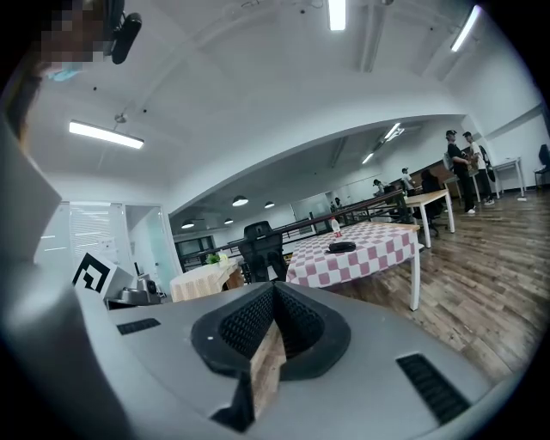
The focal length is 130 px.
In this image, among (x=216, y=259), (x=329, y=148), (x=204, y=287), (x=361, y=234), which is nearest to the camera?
(x=361, y=234)

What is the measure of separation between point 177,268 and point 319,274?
3153mm

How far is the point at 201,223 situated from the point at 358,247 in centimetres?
588.5

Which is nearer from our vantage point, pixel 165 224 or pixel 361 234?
pixel 361 234

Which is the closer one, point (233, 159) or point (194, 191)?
point (233, 159)

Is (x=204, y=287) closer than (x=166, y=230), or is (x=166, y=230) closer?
(x=204, y=287)

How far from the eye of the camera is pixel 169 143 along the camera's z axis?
198.5 centimetres

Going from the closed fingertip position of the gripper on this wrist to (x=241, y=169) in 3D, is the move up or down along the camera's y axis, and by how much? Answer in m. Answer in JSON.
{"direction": "up", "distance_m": 0.898}

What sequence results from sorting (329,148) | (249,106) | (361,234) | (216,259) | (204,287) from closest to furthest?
(361,234) → (204,287) → (216,259) → (249,106) → (329,148)

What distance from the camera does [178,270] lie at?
2495 millimetres

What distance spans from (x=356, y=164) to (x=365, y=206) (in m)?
4.689

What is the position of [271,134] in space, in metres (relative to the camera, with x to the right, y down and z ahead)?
(-0.043, -1.434, 1.979)

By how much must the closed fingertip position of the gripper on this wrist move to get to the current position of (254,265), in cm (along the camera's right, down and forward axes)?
(-20.8, 48.7, 131.2)

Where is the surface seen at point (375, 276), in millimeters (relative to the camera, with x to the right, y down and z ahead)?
(1373, 775, 1388)

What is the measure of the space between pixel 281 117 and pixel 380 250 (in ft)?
7.827

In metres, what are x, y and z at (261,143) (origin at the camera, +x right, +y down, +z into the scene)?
(-0.204, -1.275, 2.026)

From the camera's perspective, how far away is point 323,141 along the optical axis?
1.851 m

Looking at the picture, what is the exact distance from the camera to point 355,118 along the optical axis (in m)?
1.555

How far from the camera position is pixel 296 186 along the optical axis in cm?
570.1

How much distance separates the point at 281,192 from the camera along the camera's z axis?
5.861m

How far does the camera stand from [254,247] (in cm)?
137.5

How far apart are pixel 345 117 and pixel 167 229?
4.247 meters

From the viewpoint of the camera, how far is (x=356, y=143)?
3.882 metres

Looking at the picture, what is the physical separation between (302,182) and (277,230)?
4.714 m

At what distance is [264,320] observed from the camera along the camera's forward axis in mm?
85

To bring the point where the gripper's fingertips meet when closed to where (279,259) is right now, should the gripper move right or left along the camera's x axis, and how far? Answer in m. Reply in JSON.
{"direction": "right", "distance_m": 0.079}

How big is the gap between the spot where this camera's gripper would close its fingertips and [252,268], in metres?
1.419
